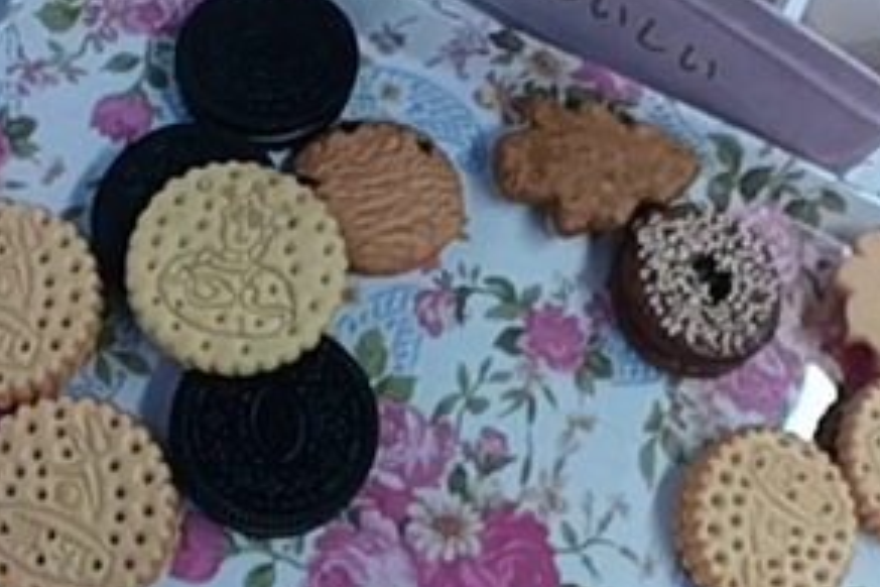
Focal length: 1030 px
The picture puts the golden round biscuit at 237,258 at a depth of 8.4 in.
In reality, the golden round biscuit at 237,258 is 1.8 in wide.
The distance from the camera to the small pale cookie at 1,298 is 8.0 in.
